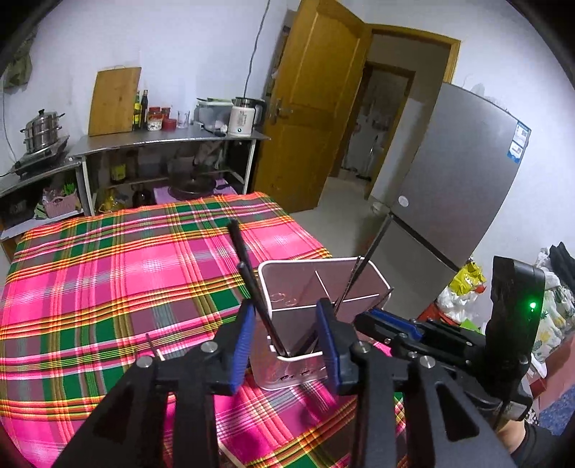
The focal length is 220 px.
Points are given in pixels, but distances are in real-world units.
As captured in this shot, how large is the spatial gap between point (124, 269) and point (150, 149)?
120.9 cm

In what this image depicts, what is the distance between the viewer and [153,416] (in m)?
0.047

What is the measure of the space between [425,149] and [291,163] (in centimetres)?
106.1

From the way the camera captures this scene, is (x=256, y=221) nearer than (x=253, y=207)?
Yes

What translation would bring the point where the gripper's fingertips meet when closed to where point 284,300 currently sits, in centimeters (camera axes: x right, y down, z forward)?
(0.1, 2.9, 13.4)

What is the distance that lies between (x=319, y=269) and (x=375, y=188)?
295.2 centimetres

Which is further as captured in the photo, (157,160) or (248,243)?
(157,160)

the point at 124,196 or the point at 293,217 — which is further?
the point at 293,217

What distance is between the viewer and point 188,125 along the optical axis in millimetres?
1234

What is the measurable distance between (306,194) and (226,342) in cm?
202.4

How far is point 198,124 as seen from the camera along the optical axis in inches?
49.60

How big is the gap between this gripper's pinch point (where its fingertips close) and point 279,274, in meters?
0.108

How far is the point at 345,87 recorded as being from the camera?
1430 mm

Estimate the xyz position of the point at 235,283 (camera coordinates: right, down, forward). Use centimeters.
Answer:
(-8.2, 6.0, 36.8)

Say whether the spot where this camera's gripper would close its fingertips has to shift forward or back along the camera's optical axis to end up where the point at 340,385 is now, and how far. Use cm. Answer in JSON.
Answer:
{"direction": "back", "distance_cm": 7.0}

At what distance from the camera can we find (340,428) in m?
0.209

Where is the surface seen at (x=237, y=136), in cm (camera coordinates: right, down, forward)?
(-26.3, -62.7, 111.9)

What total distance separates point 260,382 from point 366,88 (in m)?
3.678

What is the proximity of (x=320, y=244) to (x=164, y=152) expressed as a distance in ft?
4.230

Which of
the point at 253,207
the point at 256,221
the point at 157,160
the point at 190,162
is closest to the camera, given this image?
the point at 256,221

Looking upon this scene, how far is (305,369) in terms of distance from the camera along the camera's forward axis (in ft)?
0.740

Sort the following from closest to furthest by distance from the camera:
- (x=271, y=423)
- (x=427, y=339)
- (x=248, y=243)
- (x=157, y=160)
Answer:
(x=427, y=339) < (x=271, y=423) < (x=248, y=243) < (x=157, y=160)

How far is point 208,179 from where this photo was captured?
52.31 inches

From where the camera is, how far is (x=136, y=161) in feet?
3.637

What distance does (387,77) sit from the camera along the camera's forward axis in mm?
2227

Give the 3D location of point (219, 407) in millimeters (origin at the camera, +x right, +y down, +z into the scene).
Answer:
(-78, 191, 206)

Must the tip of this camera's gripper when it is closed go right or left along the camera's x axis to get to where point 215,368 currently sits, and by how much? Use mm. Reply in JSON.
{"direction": "left", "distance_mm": 26}
